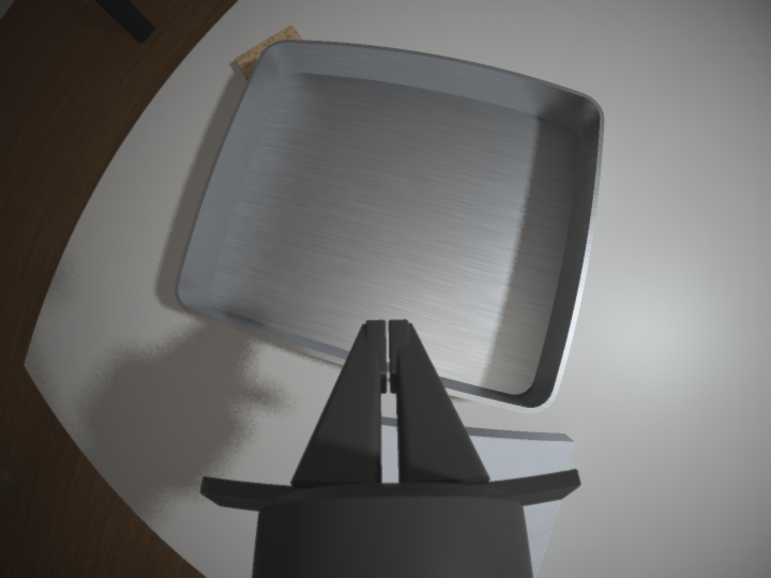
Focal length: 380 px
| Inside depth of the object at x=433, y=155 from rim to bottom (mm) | 39 mm |
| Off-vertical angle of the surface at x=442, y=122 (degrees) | 90° |
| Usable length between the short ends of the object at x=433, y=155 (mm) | 232 mm |
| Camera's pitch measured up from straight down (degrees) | 8° |
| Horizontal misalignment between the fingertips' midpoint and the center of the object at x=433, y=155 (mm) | 77 mm |
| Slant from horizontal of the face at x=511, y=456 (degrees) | 0° |
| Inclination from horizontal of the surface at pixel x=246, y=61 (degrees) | 0° |
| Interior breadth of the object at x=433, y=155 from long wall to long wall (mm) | 194 mm |
